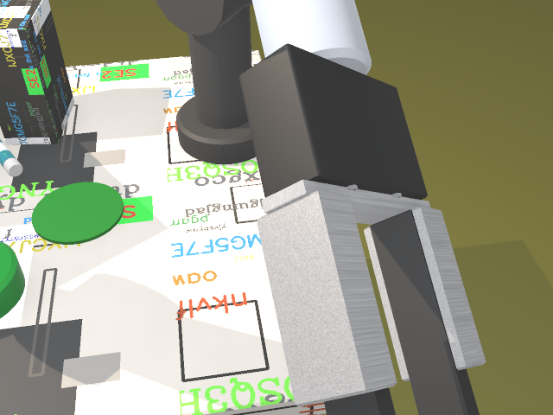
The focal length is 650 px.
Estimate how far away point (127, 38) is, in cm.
231.7
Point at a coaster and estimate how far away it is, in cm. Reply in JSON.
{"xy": [78, 213], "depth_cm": 67.7}
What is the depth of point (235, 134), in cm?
72.7
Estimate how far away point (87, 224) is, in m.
0.66
